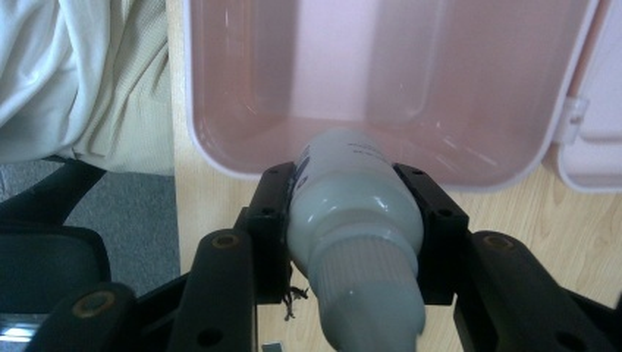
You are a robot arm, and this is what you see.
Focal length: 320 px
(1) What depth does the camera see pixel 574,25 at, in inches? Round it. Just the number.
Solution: 5
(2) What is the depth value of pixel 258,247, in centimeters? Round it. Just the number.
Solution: 8
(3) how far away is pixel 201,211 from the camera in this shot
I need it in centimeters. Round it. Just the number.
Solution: 28
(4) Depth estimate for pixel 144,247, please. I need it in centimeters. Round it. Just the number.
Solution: 97
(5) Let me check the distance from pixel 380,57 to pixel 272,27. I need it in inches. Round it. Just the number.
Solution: 3
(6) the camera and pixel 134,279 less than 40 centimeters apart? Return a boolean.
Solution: False
